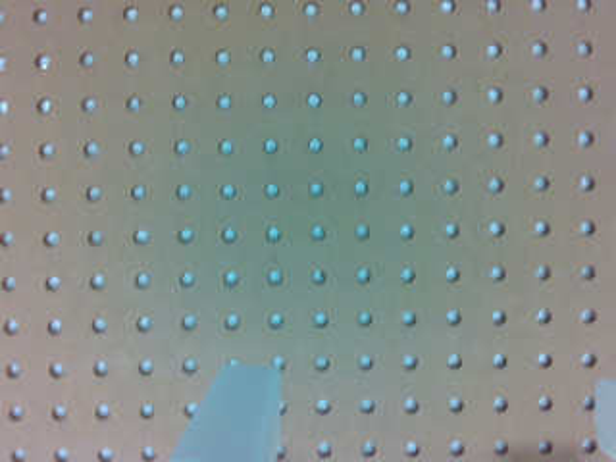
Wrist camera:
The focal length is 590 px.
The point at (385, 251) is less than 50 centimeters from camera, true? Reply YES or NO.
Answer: YES
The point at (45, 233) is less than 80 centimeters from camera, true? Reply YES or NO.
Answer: YES
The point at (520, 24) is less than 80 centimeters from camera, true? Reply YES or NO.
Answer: YES
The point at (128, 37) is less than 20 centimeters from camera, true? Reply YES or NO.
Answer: NO
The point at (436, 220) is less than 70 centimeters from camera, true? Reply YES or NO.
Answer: YES
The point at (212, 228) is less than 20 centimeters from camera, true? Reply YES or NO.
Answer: NO
